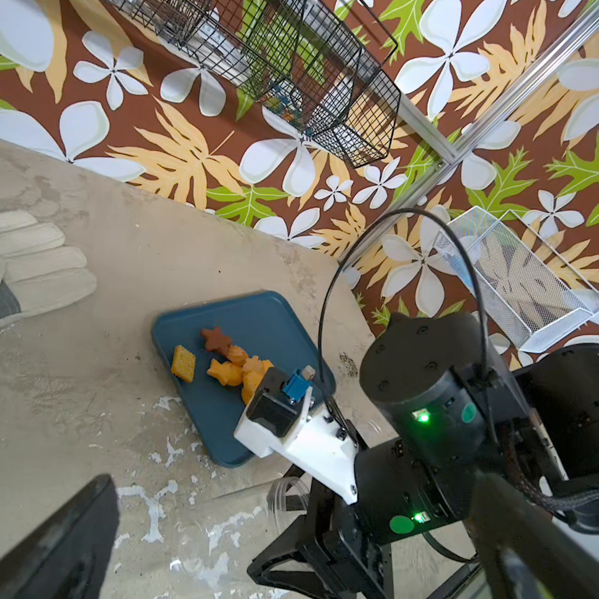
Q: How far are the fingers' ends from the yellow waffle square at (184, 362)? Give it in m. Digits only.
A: 0.413
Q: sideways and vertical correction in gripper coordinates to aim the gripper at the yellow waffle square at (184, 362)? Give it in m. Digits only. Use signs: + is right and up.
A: -0.148, -0.205
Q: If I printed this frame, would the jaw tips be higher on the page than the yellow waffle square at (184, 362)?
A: no
